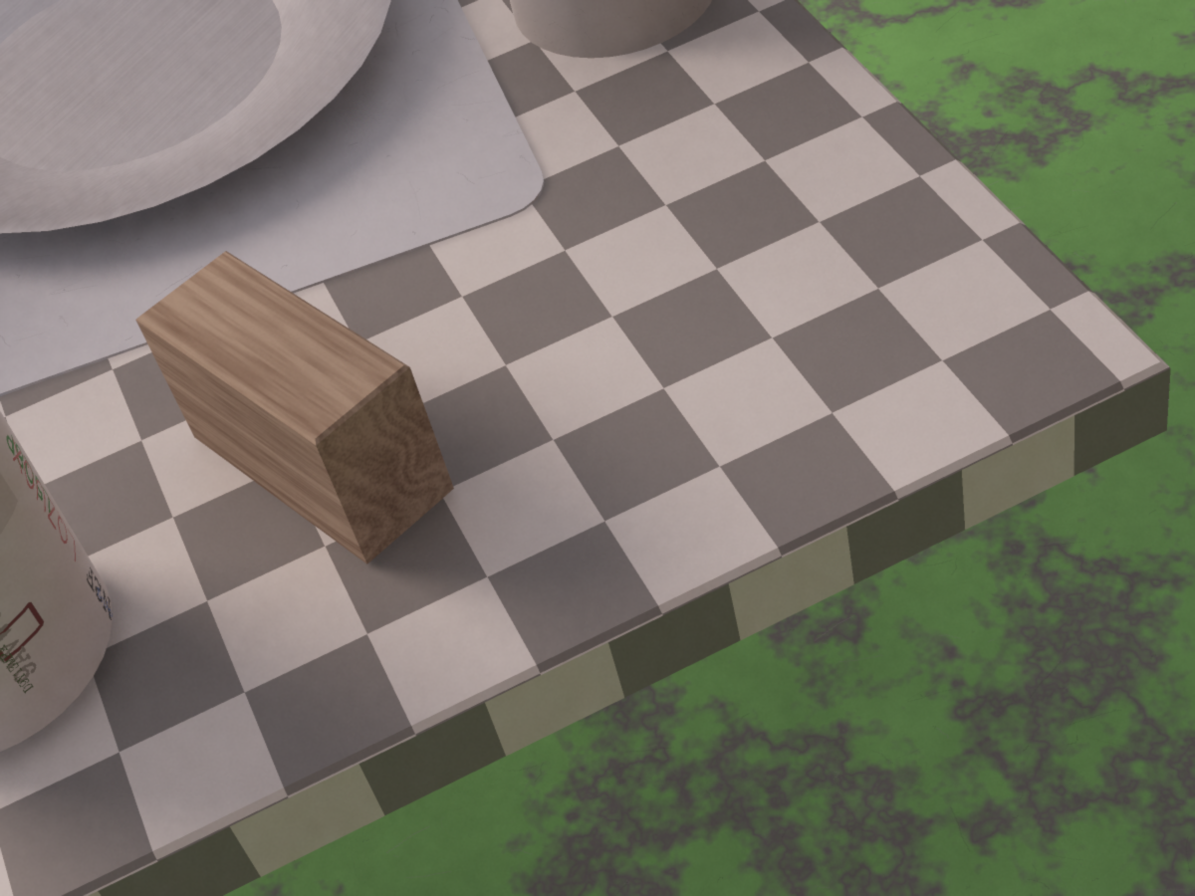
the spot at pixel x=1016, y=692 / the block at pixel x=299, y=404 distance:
827 millimeters
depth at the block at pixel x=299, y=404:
487 millimeters
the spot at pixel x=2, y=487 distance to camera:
454 millimeters
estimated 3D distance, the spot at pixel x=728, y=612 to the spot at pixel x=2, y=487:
183 millimeters
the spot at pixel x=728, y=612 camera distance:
500 millimeters
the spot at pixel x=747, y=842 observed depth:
1185 millimeters
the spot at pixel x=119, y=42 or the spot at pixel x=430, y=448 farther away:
the spot at pixel x=119, y=42
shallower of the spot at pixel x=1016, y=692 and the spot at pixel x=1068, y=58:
the spot at pixel x=1016, y=692
